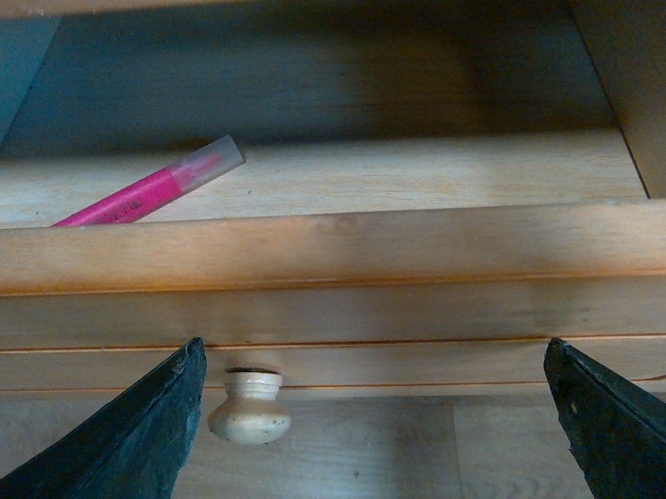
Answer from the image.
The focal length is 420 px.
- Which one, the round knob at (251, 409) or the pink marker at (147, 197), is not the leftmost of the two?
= the round knob
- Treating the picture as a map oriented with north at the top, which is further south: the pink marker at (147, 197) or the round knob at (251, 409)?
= the round knob
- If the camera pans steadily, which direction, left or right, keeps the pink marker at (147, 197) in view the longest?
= left
